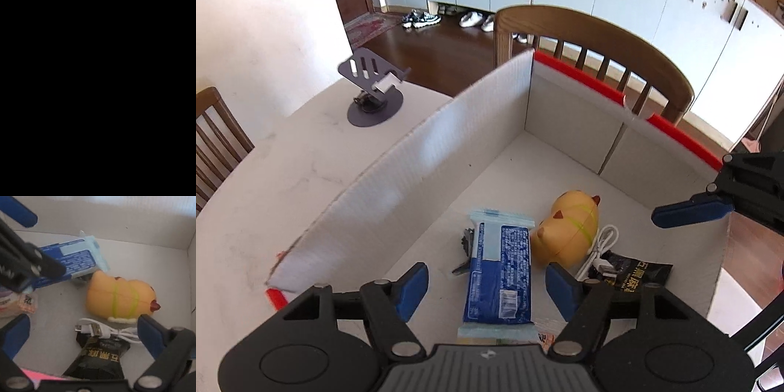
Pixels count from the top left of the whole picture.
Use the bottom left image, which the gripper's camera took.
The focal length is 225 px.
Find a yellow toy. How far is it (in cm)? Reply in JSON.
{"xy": [120, 298], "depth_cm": 21.2}
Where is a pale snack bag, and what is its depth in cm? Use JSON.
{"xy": [2, 301], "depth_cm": 21.4}
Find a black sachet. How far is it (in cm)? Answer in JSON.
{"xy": [102, 358], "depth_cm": 17.7}
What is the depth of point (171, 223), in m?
0.269
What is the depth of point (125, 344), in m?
0.215
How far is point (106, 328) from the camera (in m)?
0.215
